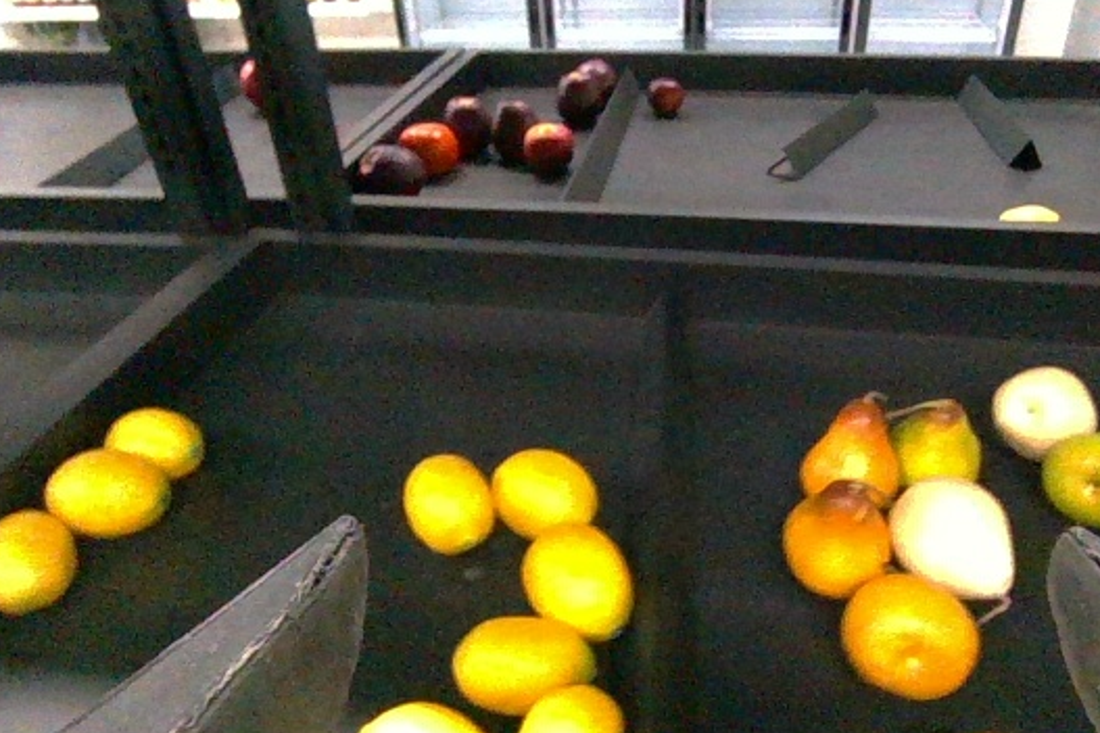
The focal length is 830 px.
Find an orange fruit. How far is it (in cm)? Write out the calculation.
Position in the image: (911, 633)
Endpoints: (884, 690), (936, 585)
Size in the image = sqrt((936 - 884)^2 + (690 - 585)^2) = 117 px
True size: about 7.3 cm
Depth = focal length * true size / size in the image = 830 * 7.3 / 117 = 51.8 cm
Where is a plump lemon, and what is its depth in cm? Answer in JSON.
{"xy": [28, 550], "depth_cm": 59.0}
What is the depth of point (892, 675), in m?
0.501
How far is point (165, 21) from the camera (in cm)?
84.3
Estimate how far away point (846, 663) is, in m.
0.542
